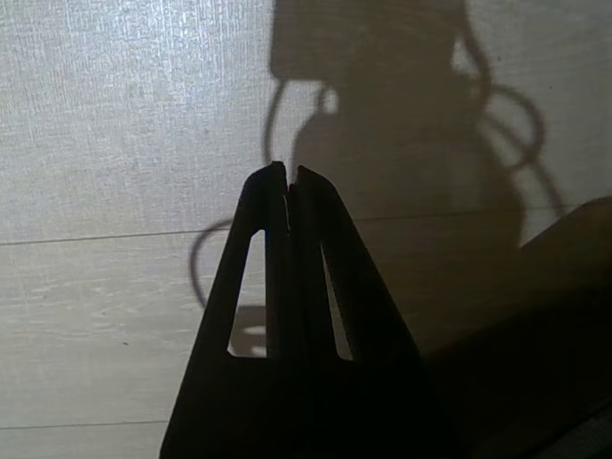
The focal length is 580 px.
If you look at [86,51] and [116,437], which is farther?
[116,437]

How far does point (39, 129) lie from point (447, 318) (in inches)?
14.63

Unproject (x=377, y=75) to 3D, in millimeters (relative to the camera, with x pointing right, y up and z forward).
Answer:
(51, 113, 427)

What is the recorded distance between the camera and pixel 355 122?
0.440 meters

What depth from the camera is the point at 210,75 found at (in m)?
0.415

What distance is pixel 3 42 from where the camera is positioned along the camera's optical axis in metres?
0.390

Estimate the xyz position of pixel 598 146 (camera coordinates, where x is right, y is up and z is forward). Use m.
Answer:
(0.220, 0.064, 0.465)

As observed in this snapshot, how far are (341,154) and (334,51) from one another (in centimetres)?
7.8

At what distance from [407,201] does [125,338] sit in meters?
0.270

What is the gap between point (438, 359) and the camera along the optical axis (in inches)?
21.15

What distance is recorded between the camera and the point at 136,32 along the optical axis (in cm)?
39.7

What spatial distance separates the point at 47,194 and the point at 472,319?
37.3cm

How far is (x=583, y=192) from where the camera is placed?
480mm

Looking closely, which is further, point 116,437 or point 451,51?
point 116,437

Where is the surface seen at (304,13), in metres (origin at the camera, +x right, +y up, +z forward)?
(-0.002, 0.152, 0.403)

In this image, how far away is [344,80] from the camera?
1.398 ft

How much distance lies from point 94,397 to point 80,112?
272mm

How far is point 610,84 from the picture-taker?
0.446 meters

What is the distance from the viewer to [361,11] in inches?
16.02

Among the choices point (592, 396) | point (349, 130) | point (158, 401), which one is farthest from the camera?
point (158, 401)

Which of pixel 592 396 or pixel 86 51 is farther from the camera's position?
pixel 86 51

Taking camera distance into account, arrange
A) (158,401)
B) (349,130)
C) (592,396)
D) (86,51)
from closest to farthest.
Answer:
(592,396) < (86,51) < (349,130) < (158,401)

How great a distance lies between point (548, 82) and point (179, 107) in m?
0.271
